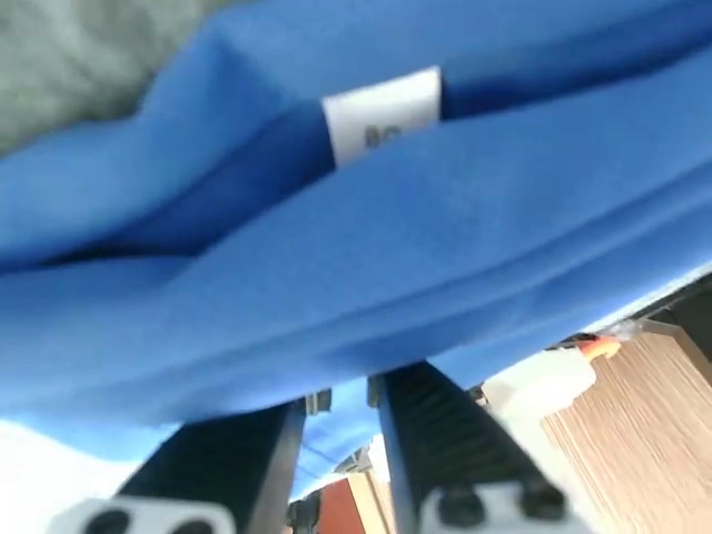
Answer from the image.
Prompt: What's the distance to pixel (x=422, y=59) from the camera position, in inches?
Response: The camera is 2.7 inches from pixel (x=422, y=59).

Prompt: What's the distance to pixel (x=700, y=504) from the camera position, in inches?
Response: The camera is 13.9 inches from pixel (x=700, y=504).

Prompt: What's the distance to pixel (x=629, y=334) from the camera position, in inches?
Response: The camera is 10.1 inches from pixel (x=629, y=334).

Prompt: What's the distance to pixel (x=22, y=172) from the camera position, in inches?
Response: The camera is 2.4 inches from pixel (x=22, y=172).

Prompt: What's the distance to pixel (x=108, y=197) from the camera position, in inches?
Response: The camera is 2.6 inches from pixel (x=108, y=197).

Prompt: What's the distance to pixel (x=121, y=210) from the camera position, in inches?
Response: The camera is 2.7 inches from pixel (x=121, y=210).

